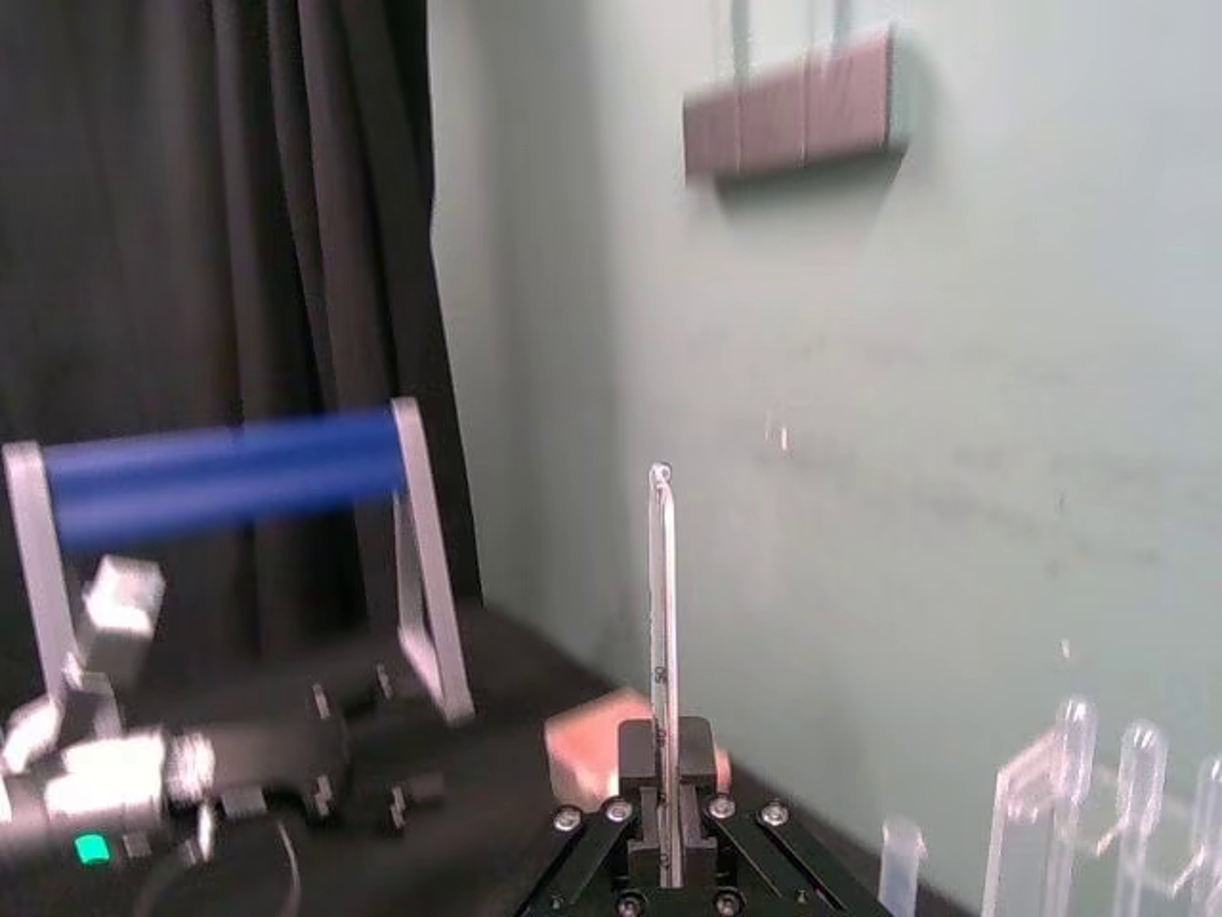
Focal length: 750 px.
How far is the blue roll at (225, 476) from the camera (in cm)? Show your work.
Actual size: about 7.8 cm
Edges: (220, 429), (231, 526)
Size in pixels = sqrt((231 - 220)^2 + (526 - 429)^2) = 98 px
Distance = focal length * actual size / size in pixels = 750 * 7.8 / 98 = 59.7 cm
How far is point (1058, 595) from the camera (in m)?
0.634
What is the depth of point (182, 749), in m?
0.431
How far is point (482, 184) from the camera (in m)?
1.295
